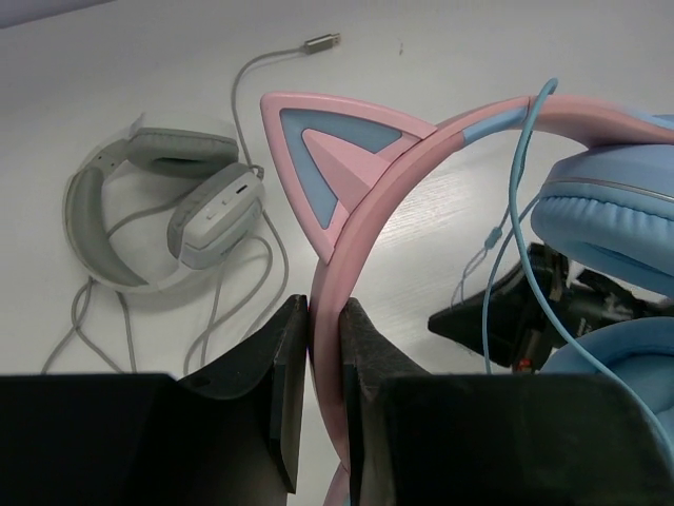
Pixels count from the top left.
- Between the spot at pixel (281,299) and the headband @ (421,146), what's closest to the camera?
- It's the headband @ (421,146).
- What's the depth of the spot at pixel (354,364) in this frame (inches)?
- Looks like 3.4 in.
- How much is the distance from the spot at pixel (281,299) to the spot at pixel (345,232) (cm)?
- Around 34.8 cm, point to point.
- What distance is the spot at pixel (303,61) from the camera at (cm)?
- 52.5 cm or so.
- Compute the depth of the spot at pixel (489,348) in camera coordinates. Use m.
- Roughly 0.366 m from the viewpoint.
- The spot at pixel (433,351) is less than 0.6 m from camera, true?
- Yes.
